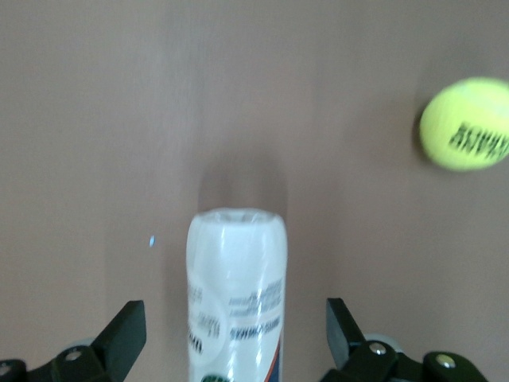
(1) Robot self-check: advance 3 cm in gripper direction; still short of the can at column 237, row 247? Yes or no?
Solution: yes
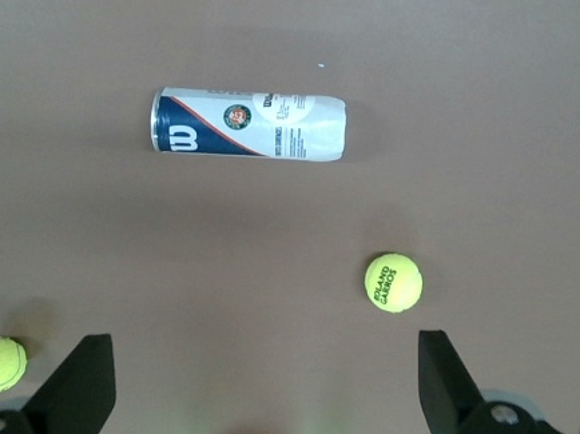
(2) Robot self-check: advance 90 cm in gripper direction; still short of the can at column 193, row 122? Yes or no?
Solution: no
